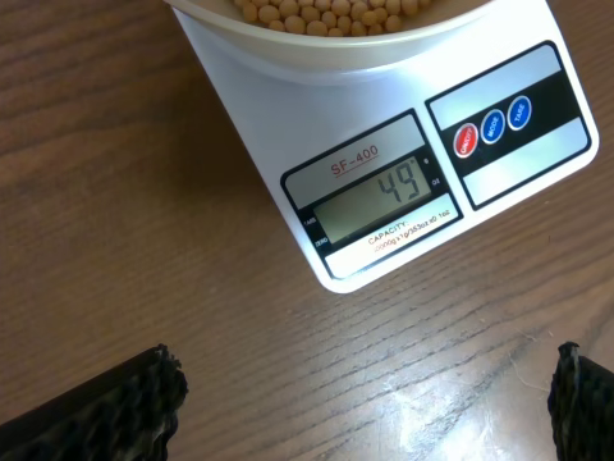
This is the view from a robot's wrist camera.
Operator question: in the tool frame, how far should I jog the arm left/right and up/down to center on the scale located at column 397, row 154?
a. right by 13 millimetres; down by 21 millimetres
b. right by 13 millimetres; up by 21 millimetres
b.
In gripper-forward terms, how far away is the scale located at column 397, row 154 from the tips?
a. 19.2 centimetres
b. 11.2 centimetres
b.
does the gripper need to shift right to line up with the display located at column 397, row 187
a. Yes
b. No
a.
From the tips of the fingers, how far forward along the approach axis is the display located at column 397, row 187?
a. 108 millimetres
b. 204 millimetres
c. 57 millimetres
a.
